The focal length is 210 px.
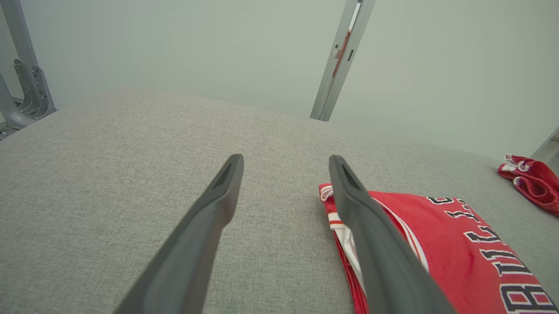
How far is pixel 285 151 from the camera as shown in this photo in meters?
0.33

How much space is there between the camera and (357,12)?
2.028 ft

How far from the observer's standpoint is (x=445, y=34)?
2.110ft

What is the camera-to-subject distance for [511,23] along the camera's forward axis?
0.62 metres

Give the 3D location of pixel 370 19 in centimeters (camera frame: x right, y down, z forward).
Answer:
(27.4, -38.9, 62.5)

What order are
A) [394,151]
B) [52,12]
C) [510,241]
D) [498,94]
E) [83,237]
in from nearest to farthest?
[83,237], [510,241], [394,151], [52,12], [498,94]

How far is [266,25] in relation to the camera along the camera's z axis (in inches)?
24.93

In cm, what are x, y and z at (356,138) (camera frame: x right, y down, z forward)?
(15.3, -2.1, 42.4)

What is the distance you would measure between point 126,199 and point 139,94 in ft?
0.94

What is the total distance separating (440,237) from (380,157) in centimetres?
18.9

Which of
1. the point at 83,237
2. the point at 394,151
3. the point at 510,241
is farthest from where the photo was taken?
the point at 394,151

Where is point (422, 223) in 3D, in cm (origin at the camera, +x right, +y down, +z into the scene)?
(14.8, 7.7, 21.5)

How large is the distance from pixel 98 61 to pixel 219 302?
876mm

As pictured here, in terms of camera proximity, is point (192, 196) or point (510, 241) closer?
point (192, 196)

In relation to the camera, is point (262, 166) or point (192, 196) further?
point (262, 166)

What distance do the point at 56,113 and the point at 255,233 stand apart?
0.37m

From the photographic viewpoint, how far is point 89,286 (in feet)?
0.48

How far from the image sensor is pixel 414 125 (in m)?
0.81

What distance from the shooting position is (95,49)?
2.183ft

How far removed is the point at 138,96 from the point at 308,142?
334mm

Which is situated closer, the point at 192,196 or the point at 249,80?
the point at 192,196

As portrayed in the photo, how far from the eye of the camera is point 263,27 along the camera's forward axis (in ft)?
2.09

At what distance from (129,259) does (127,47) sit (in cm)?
74.7
